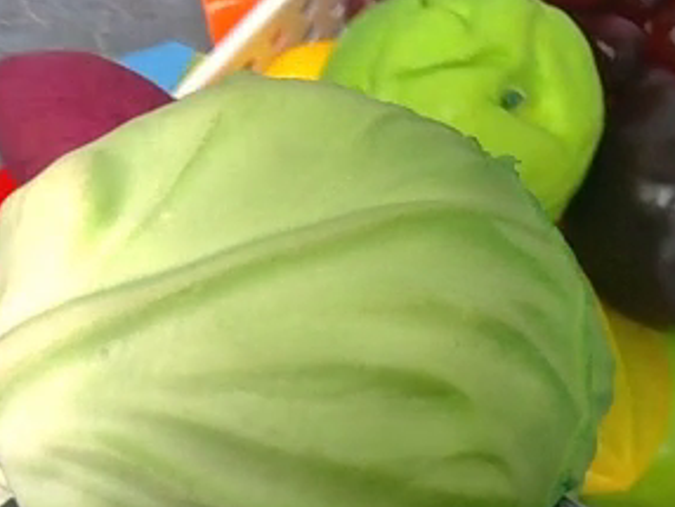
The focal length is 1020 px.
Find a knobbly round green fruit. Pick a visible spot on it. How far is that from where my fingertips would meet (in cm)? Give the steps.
Where the fingertips would meet: pixel (293, 505), depth ≈ 15.0 cm
Knobbly round green fruit: pixel (459, 50), depth ≈ 21.8 cm
Forward = object depth − fingertip depth = 21.8 − 15.0 = 6.8 cm
Right of the fingertips ≈ 3.5 cm
Down from the fingertips ≈ -8.9 cm
Straight-line distance = √(forward² + right² + down²) = √(6.8² + 3.5² + (-8.9)²) = 11.7 cm
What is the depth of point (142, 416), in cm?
11.3
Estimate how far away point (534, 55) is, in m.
0.221
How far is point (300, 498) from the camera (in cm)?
11.2
